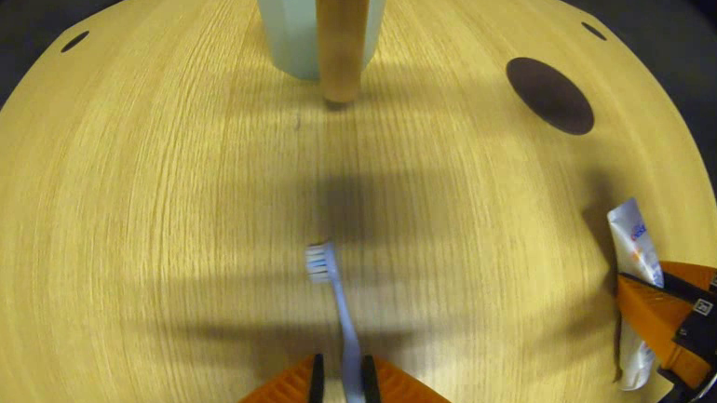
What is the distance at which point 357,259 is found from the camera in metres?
0.154

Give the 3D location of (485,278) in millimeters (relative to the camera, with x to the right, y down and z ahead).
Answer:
(73, 48, 153)

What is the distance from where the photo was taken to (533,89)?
205 mm

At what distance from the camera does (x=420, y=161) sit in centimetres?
17.2

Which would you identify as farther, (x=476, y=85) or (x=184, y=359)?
(x=476, y=85)

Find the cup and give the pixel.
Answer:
(304, 5)

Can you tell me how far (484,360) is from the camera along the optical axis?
0.457 ft

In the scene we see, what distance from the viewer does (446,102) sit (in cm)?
18.7

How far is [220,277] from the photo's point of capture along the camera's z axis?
5.79 inches

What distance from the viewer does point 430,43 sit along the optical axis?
8.15 inches

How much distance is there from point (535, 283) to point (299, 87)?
209 millimetres

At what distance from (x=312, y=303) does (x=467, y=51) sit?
0.800ft

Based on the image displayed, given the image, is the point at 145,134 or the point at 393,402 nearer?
the point at 393,402

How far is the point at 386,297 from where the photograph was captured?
14.8 centimetres

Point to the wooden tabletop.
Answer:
[118, 218]

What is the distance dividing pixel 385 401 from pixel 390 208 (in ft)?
0.361

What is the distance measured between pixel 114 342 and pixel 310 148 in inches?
7.86

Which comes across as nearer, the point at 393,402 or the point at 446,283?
the point at 393,402

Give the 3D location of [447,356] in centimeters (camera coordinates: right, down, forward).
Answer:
(5.1, 9.6, 13.9)
